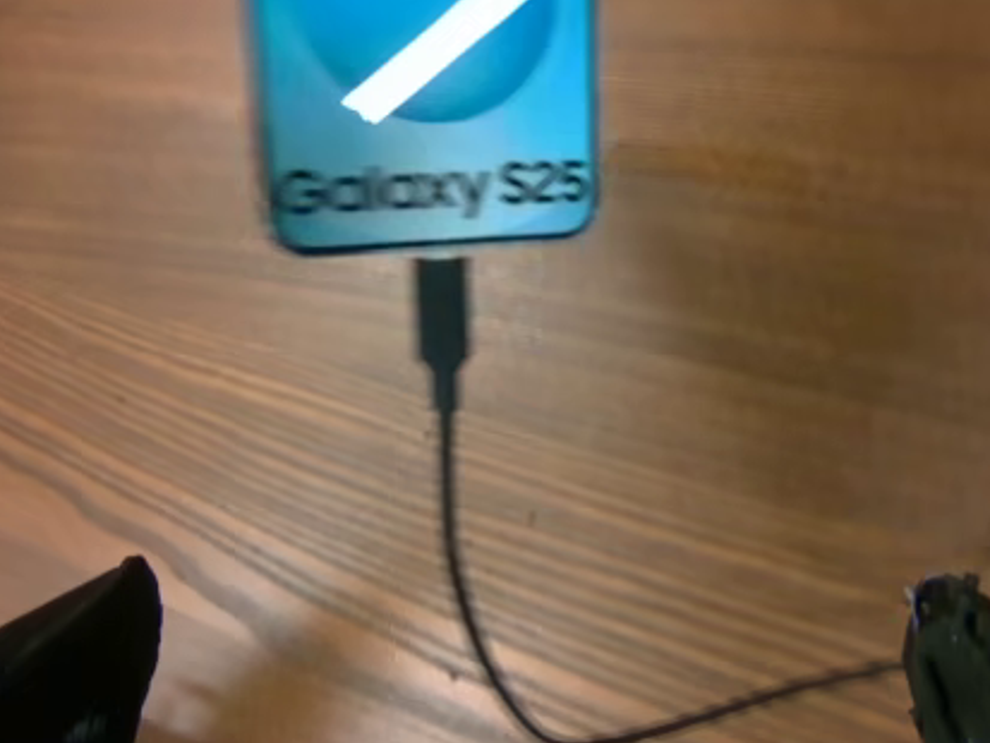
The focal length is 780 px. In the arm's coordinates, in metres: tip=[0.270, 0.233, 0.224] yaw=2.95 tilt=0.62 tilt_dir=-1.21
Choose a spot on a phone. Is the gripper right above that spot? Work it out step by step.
Phone: at (423, 25)
Where the gripper would land: (740, 462)
Offset right in the image ≈ -0.039 m
Offset up in the image ≈ 0.099 m
Image right, in the arm's axes = (cos(yaw), sin(yaw)) = (cos(2.95), sin(2.95)) = (-0.982, 0.190)
Image up, in the arm's axes = (-sin(yaw), cos(yaw)) = (-0.190, -0.982)
Move = offset right · image right + offset up · image up = -0.039 · (-0.982, 0.190) + 0.099 · (-0.190, -0.982) = (0.019, -0.105) m
New position = tip + move = (0.270, 0.233) + (0.019, -0.105) = (0.289, 0.128) m
Length of the move = √(0.019² + (-0.105)²) = 0.107 m
Lined up (within 0.02 m)? 0.107 ≥ 0.02, so no
